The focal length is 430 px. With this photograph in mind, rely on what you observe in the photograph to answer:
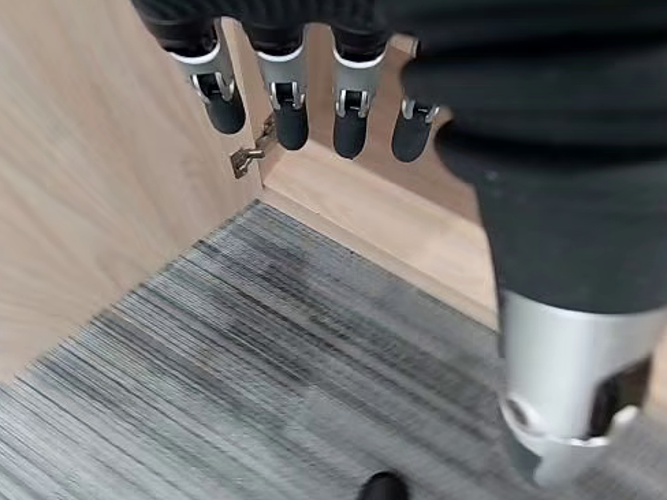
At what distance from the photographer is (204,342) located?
1.987 feet

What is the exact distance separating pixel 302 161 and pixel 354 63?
0.52m

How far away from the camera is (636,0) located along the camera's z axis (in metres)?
0.04

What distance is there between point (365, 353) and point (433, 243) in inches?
7.28

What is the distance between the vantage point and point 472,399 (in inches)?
23.64

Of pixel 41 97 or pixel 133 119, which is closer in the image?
pixel 41 97

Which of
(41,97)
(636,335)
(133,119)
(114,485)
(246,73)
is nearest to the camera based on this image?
(636,335)

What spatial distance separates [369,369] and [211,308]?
24.6 cm

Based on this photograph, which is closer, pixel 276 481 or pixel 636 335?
pixel 636 335

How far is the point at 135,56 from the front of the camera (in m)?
0.33

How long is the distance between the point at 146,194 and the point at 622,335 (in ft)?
1.57

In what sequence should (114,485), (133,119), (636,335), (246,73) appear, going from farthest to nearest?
(114,485)
(246,73)
(133,119)
(636,335)

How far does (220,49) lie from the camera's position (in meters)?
0.13

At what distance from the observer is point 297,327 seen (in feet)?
2.04

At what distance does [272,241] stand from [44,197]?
0.34 meters

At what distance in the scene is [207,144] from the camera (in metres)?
0.48

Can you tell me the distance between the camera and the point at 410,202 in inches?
25.29

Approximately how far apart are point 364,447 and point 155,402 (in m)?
0.29

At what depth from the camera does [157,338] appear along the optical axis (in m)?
0.60

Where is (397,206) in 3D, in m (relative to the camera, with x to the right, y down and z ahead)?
(0.094, -0.065, 0.639)

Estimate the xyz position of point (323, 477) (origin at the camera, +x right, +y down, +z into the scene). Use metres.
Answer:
(-0.014, 0.292, 0.554)

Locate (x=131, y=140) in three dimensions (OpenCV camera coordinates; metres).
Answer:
(-0.186, -0.102, 0.392)

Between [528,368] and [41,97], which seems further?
[41,97]
